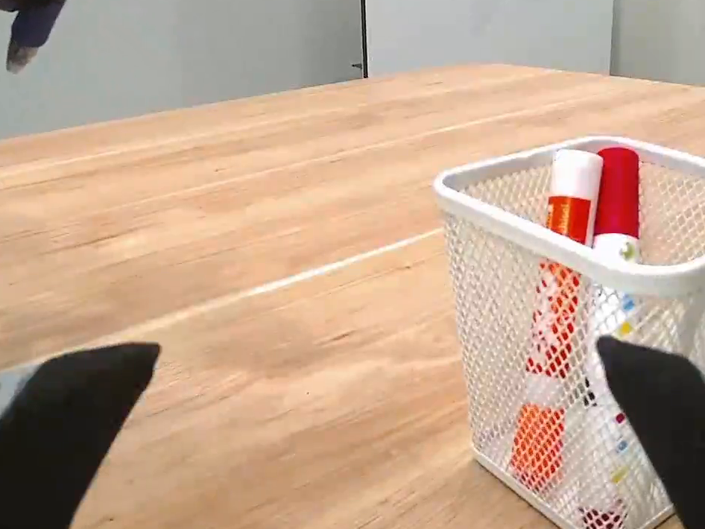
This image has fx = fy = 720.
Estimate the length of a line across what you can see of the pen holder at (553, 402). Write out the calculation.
Physical size ~ 13.7 cm
Edge pixels: (515, 491), (648, 144)
Size in the image = sqrt((648 - 515)**2 + (491 - 144)**2) = 372 px
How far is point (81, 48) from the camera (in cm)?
195.3
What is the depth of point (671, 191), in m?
0.264
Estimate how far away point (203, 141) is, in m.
0.729
